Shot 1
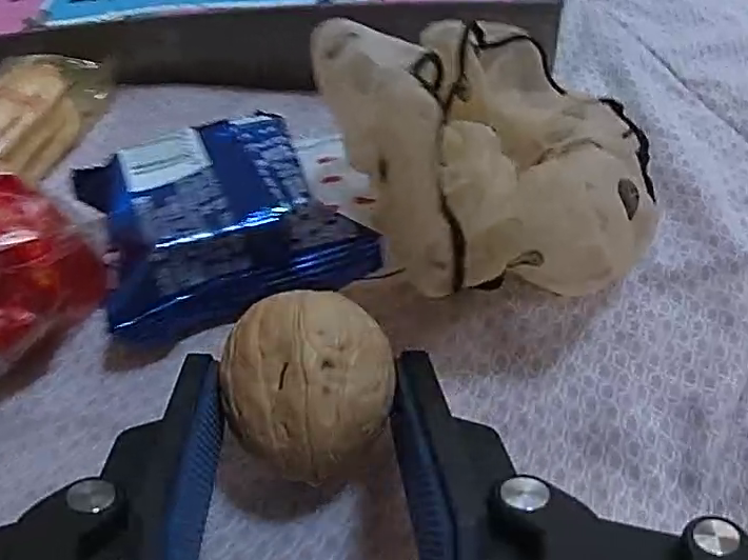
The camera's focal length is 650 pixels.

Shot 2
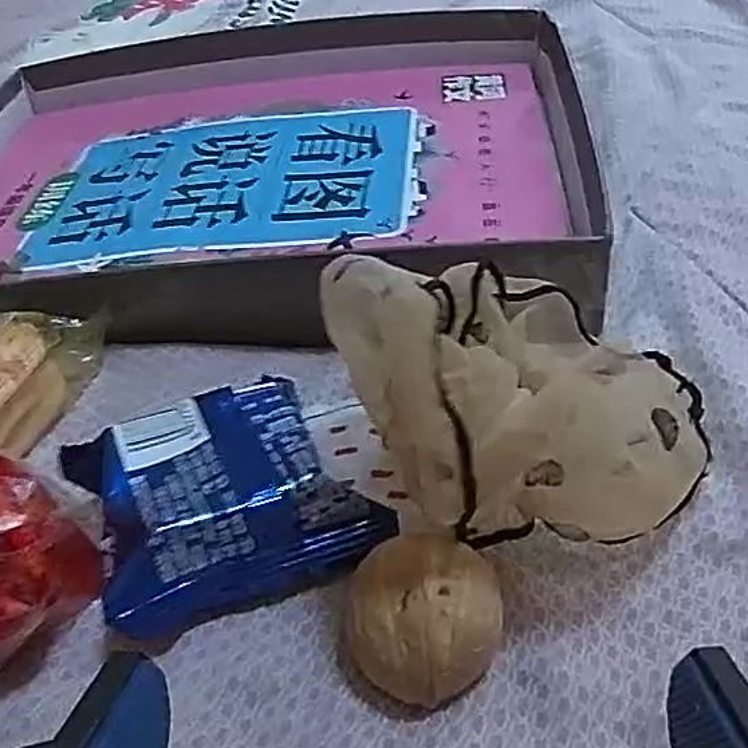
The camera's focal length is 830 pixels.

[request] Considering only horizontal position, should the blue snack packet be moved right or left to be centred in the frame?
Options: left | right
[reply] right
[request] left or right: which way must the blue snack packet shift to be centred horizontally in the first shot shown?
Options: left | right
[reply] right
